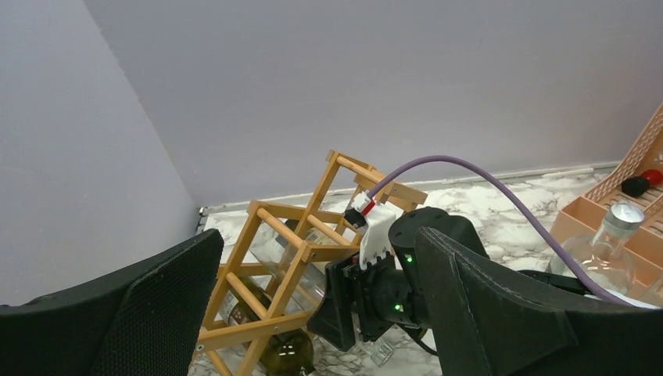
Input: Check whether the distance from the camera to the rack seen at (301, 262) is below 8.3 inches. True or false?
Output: False
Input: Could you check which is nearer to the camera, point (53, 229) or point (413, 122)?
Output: Point (53, 229)
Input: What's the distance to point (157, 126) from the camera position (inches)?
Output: 27.6 inches
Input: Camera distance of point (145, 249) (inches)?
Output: 24.4 inches
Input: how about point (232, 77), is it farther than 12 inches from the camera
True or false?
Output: True
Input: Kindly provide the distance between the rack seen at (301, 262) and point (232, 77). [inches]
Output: 16.4 inches
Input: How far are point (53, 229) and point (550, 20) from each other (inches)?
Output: 33.3 inches
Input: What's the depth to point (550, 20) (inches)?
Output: 23.6 inches
